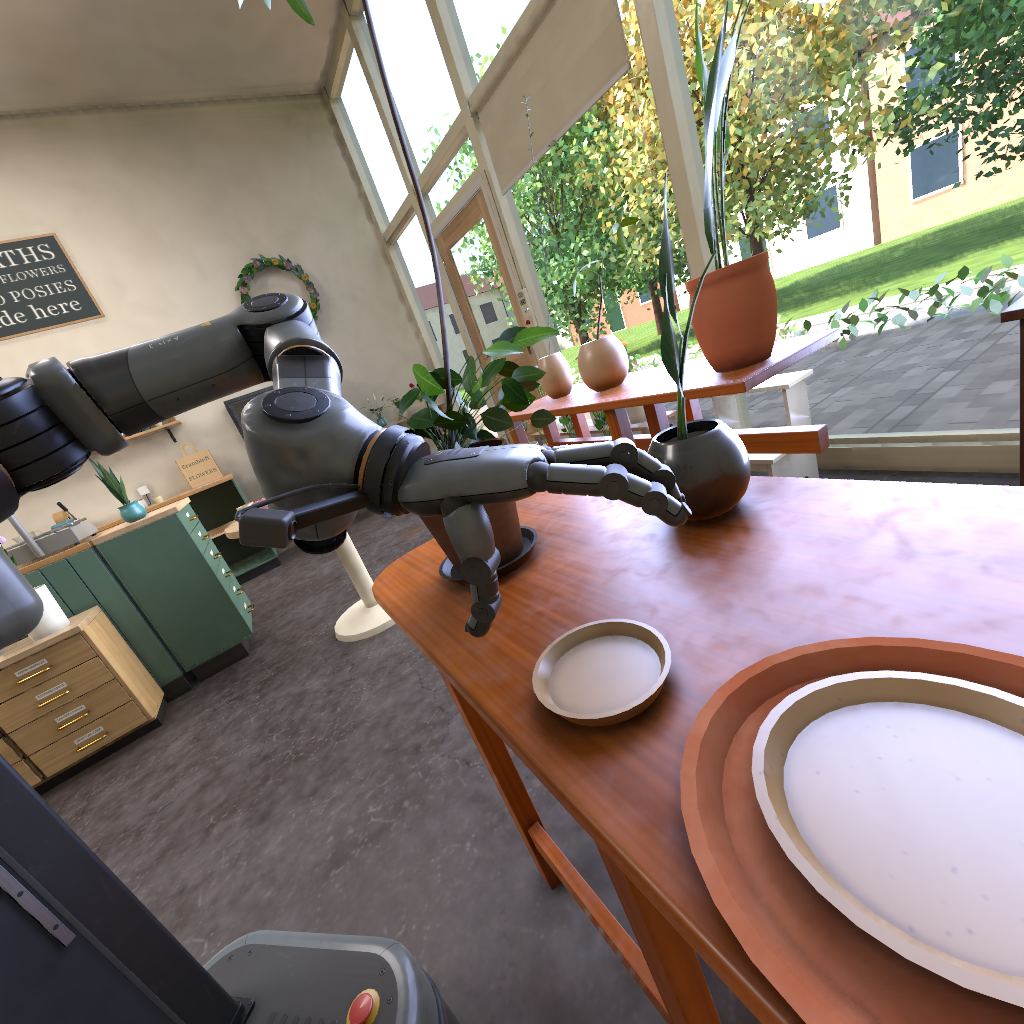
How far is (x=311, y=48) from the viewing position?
3.778 m

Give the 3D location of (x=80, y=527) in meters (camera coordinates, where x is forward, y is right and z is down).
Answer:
(2.260, -2.143, 0.077)

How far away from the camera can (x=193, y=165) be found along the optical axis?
3905 millimetres

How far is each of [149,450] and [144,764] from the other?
10.124ft

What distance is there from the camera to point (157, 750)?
1.934 meters

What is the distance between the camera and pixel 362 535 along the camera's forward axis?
13.279 feet

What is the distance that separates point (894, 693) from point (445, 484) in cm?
27.8

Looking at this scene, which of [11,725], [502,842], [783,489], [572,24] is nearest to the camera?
[783,489]

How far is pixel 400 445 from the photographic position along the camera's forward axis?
0.305m

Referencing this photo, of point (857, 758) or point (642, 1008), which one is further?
point (642, 1008)

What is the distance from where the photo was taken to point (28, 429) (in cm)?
45.0

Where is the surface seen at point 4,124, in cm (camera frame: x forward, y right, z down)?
(333.7, -372.2, -284.2)

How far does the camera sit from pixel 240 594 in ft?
9.142

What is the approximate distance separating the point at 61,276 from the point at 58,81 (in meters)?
1.297

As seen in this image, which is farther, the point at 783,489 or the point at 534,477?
the point at 783,489

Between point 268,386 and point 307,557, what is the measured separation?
1723 mm

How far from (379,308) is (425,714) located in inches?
175.30

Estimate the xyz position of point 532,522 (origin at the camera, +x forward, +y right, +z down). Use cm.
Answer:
(72.2, 3.3, 1.7)

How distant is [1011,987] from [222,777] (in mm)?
2049

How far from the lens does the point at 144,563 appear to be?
2.225 m

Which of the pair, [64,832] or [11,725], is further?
[11,725]

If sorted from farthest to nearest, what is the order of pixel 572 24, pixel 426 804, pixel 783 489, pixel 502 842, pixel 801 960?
pixel 572 24, pixel 426 804, pixel 502 842, pixel 783 489, pixel 801 960

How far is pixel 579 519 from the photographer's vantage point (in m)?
0.666
